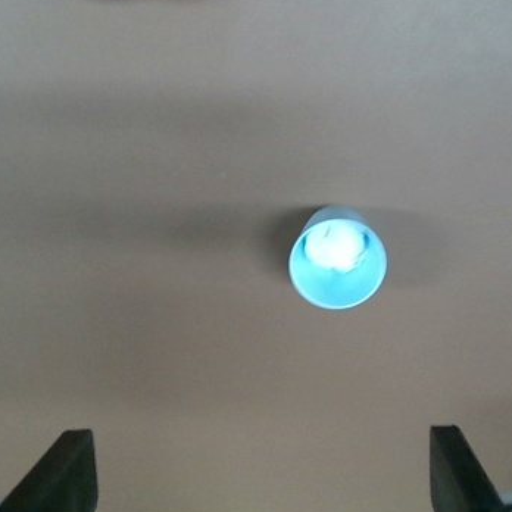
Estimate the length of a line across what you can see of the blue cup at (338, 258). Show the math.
Actual span ~ 8.5 cm
Endpoints: (301, 296), (369, 228)
Span in pixels = sqrt((369 - 301)**2 + (296 - 228)**2) = 96 px
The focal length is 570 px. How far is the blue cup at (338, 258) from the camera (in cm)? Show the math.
Distance = focal length * actual span / span in pixels = 570 * 8.5 / 96 = 50.5 cm
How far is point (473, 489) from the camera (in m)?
0.12
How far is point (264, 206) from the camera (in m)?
0.52
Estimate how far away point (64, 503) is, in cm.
13.0
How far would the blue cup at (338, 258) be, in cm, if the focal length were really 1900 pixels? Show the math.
Distance = focal length * actual span / span in pixels = 1900 * 8.5 / 96 = 168.2 cm
